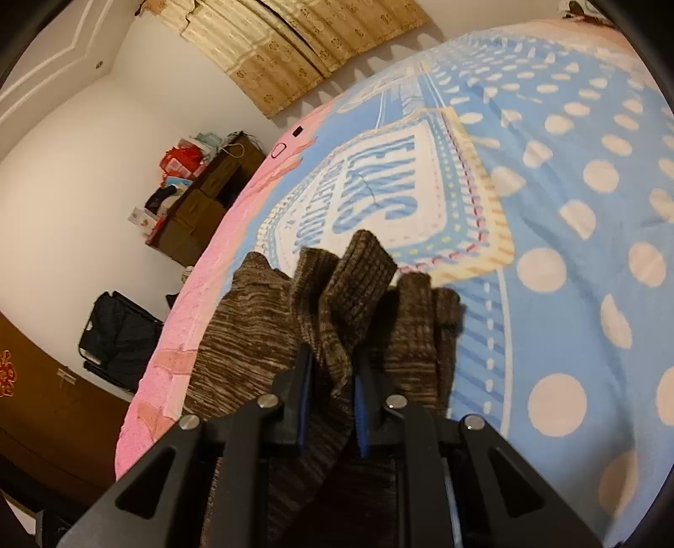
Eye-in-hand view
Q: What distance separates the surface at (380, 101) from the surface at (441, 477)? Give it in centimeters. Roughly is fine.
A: 60 cm
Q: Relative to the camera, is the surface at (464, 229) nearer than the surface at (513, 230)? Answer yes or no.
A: no
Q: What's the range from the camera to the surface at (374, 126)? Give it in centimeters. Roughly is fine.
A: 36 cm
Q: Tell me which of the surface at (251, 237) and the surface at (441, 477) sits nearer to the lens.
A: the surface at (441, 477)
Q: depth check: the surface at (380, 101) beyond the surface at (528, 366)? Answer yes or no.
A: yes
